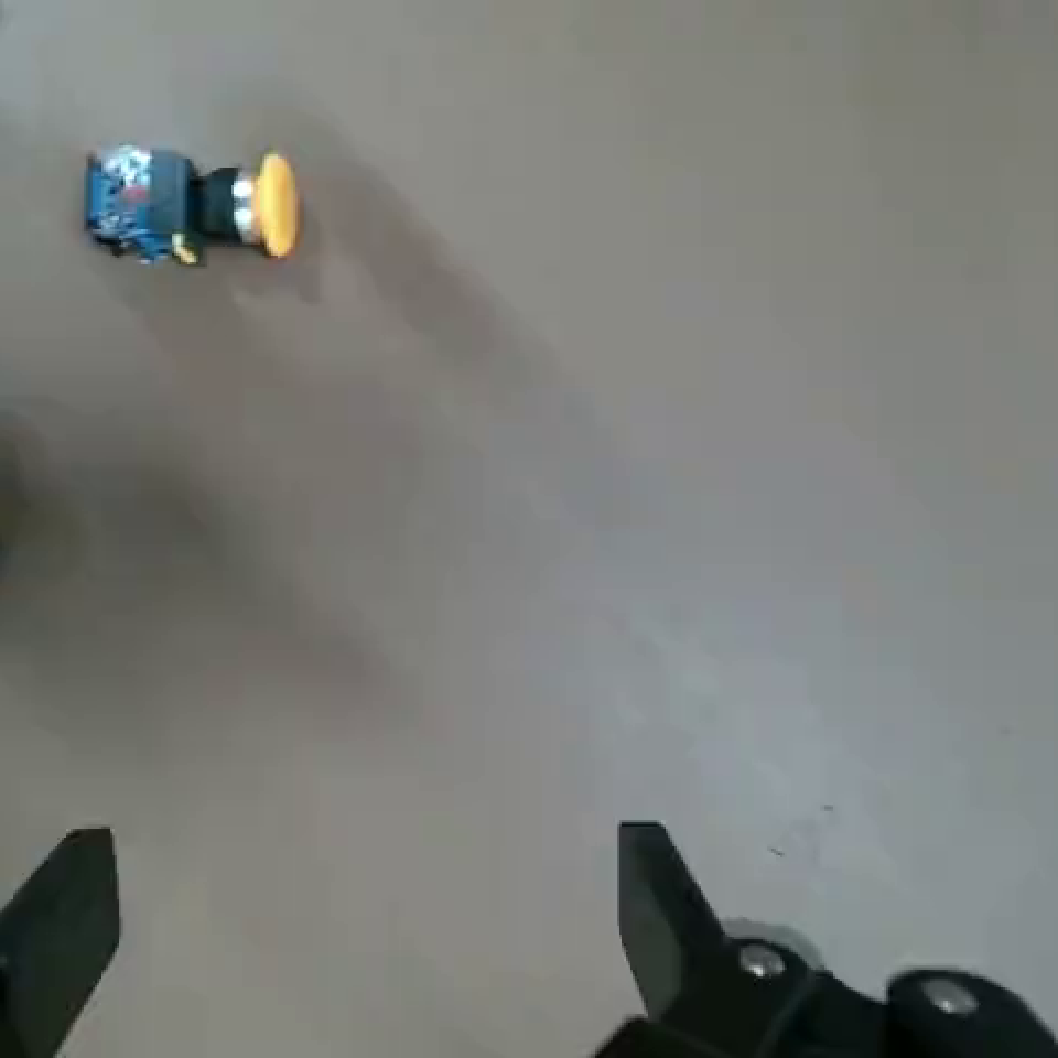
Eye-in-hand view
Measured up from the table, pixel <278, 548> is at 0.0cm.
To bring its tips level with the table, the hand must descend 19.4cm.
